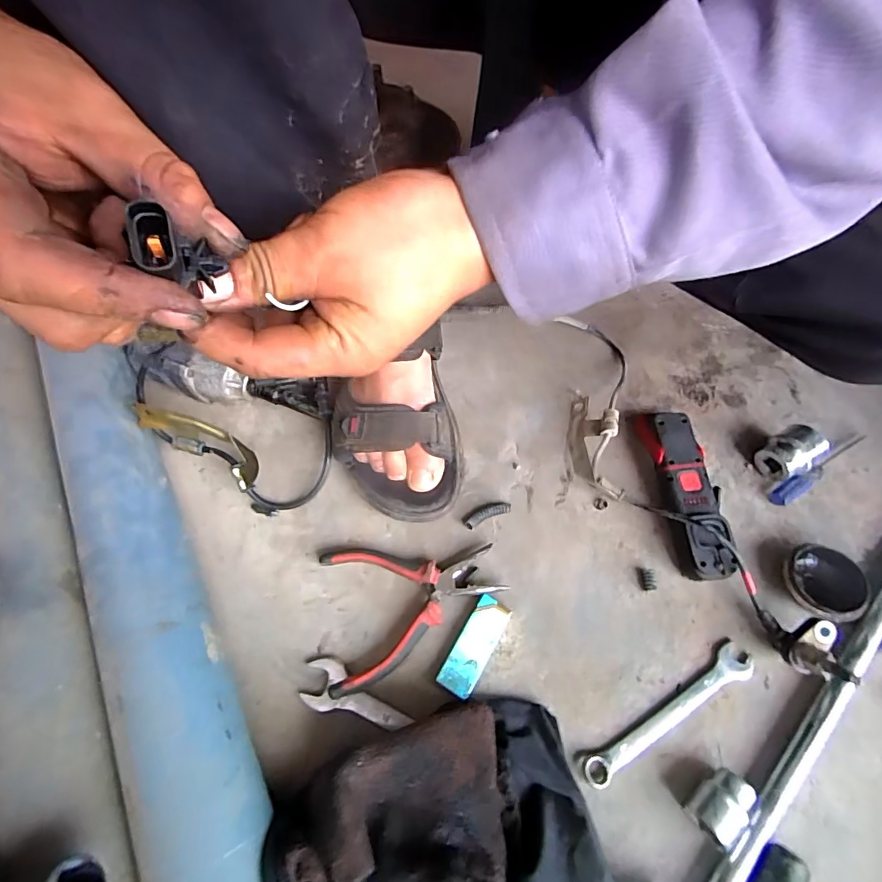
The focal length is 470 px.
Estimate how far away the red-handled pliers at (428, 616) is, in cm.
37.9
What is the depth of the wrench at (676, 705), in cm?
34.6
